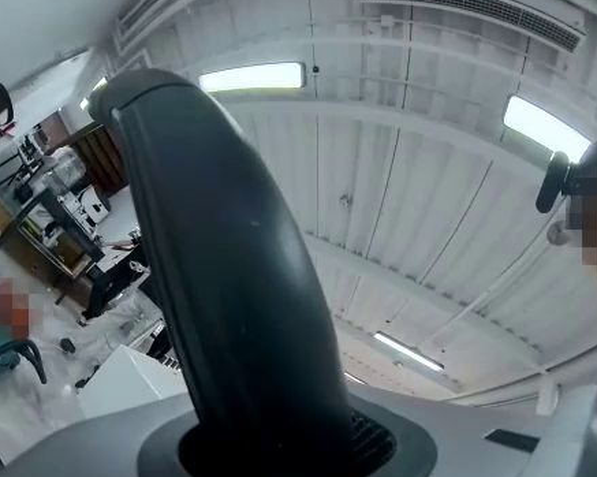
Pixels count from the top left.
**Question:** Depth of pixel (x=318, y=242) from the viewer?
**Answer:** 279.1 cm.

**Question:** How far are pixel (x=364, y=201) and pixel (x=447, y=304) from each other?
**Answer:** 151.2 cm.

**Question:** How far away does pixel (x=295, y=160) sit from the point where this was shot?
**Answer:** 225.5 cm.

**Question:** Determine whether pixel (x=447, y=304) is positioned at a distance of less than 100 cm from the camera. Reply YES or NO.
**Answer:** NO.

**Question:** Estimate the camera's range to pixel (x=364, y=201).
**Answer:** 209.4 cm.

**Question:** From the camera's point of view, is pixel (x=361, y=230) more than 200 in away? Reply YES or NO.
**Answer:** NO.

